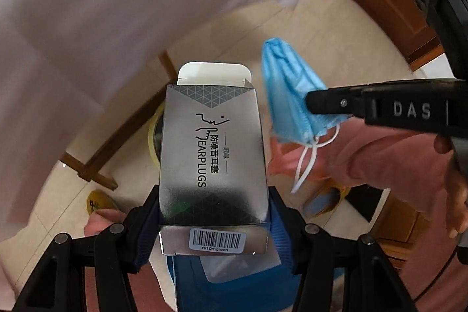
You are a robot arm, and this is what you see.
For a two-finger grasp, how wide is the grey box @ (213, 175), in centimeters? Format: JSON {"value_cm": 6.0}
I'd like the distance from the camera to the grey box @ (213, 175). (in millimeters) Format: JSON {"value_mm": 110}
